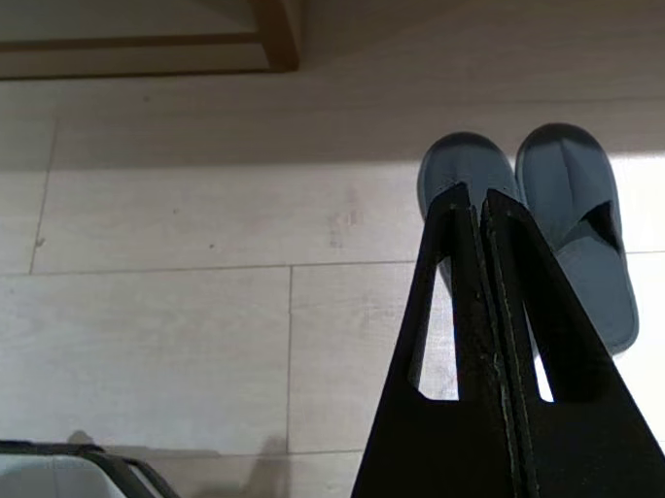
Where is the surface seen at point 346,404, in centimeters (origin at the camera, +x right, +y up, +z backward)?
(1.7, -15.9, -65.3)

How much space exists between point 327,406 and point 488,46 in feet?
1.543

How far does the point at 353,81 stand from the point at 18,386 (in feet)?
1.621

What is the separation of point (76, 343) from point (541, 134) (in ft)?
1.836

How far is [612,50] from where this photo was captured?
2.394 feet

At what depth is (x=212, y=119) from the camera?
2.535 feet

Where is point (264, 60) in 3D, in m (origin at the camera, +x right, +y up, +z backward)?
(-0.078, 0.227, -0.763)

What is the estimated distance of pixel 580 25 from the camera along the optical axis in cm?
74.5

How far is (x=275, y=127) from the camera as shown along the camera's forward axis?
760mm

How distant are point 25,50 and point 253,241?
339 mm

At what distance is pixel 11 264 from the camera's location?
749mm

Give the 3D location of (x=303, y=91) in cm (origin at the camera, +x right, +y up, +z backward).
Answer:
(-3.2, 19.2, -76.9)

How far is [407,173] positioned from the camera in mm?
720

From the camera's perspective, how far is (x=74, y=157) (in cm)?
78.0

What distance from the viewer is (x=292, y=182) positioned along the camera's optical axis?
73.6 cm

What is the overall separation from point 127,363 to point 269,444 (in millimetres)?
174

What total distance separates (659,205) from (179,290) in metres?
0.545

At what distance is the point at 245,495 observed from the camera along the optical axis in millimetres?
641
